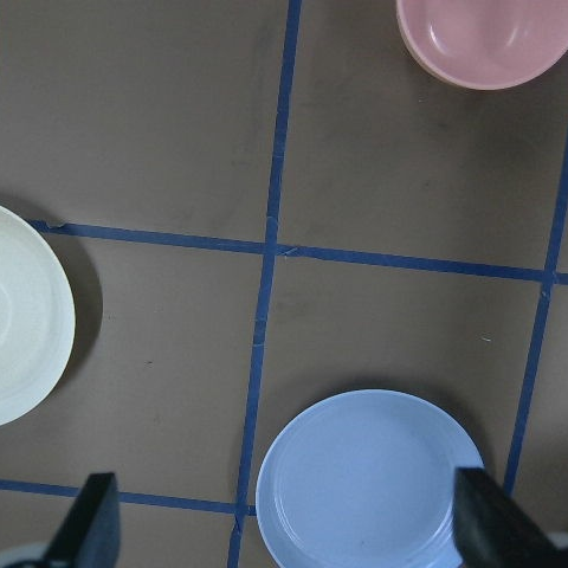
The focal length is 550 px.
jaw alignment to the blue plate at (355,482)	right 3.5 in / down 6.2 in
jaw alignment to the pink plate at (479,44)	right 6.9 in / up 8.5 in
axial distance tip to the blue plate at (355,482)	12.6 in
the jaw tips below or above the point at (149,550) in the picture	above
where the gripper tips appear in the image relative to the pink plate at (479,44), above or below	below
